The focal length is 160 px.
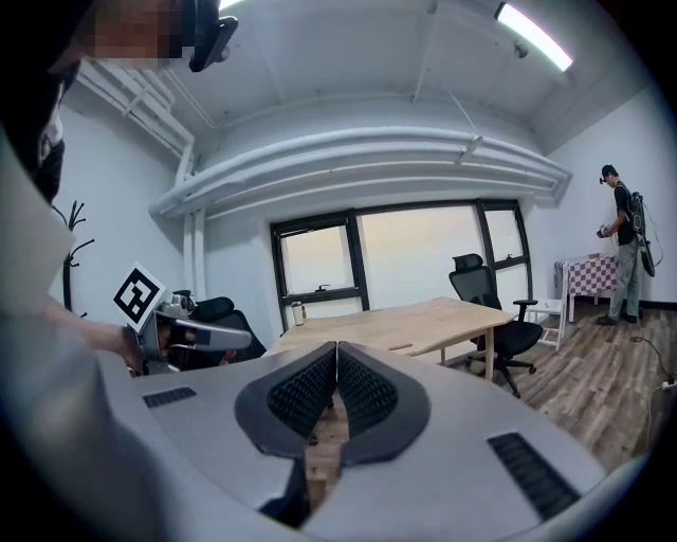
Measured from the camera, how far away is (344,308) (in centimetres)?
164.4

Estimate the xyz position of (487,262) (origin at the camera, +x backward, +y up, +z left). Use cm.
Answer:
(-156.4, 8.4, -181.9)

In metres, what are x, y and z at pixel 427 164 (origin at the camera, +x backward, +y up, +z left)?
(-1.246, 0.986, -0.834)

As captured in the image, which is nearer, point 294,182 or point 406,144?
point 406,144

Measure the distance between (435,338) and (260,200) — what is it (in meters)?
1.742

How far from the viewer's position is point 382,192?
1.361m

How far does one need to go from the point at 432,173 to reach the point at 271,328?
86.88 inches

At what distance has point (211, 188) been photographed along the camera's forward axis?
105.7cm

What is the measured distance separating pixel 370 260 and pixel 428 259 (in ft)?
2.143

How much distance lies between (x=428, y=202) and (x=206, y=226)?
2.525m

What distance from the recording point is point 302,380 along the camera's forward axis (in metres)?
0.067

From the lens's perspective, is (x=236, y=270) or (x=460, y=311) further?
(x=236, y=270)

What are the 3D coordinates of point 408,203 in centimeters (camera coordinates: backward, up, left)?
(-161.2, 71.6, -76.1)

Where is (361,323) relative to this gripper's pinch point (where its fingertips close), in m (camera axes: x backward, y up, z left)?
(-0.957, -0.323, -0.155)

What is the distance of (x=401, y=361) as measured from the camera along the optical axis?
70mm

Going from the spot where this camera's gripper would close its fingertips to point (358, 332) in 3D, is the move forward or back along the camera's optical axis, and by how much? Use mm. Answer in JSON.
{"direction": "forward", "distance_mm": 804}

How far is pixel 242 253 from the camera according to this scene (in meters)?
1.441

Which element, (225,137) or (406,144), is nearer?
(406,144)

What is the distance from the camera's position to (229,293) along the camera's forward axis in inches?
56.80

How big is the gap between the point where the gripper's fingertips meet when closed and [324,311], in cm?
161.0

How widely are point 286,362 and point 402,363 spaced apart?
0.057 metres

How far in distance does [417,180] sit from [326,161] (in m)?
0.894

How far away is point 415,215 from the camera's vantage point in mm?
1639

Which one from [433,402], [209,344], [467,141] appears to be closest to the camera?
[433,402]

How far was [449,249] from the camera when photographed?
5.285 ft

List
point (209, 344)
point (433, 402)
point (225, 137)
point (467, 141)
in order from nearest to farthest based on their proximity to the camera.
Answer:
point (433, 402), point (209, 344), point (467, 141), point (225, 137)

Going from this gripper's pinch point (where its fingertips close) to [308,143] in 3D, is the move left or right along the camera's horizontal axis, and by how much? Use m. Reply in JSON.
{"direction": "left", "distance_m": 0.197}
